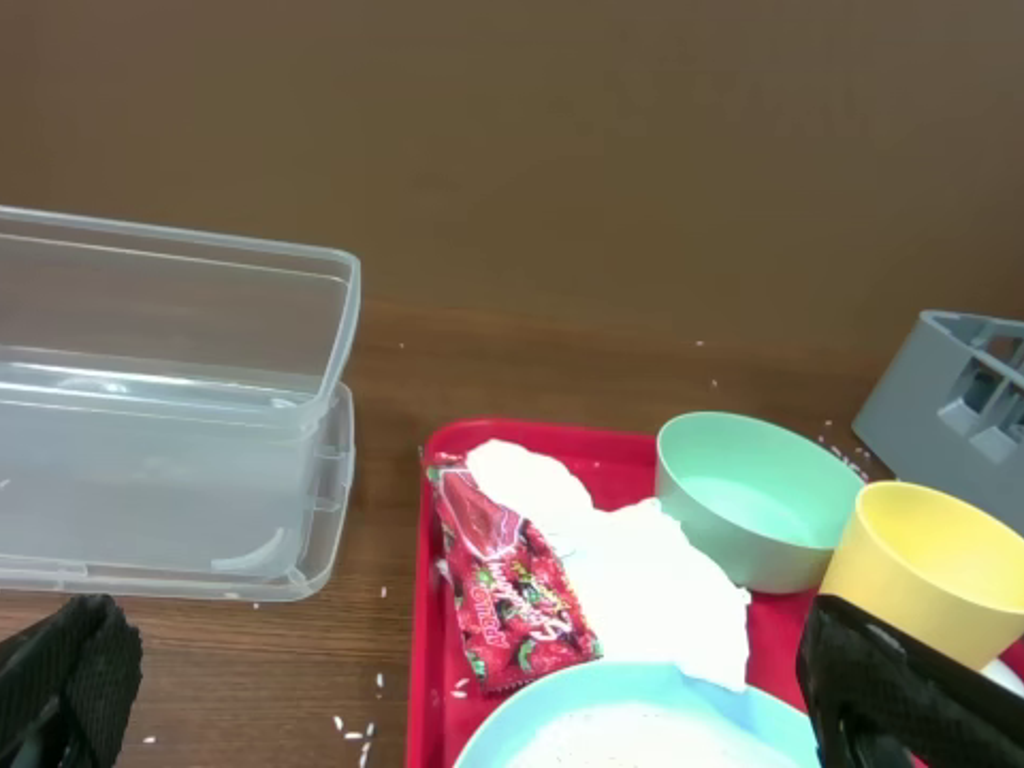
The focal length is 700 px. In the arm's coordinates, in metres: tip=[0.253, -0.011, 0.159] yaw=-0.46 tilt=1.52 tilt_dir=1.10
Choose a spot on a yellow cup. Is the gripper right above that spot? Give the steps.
Yellow cup: pixel (905, 574)
Where the gripper would land: below the picture
Gap right in the picture ≈ 0.186 m
Gap up in the picture ≈ 0.129 m
Picture right, in the arm's axes = (cos(yaw), sin(yaw)) = (cos(-0.46), sin(-0.46)) = (0.896, -0.444)
Picture up, in the arm's axes = (-sin(yaw), cos(yaw)) = (0.444, 0.896)
Move = gap right * picture right + gap up * picture up = 0.186 * (0.896, -0.444) + 0.129 * (0.444, 0.896) = (0.224, 0.033) m
Target = tip + move = (0.253, -0.011) + (0.224, 0.033) = (0.477, 0.022) m
Length of the move = sqrt(0.224^2 + 0.033^2) = 0.226 m
Lined up (within 0.02 m)? 0.226 >= 0.02, so no
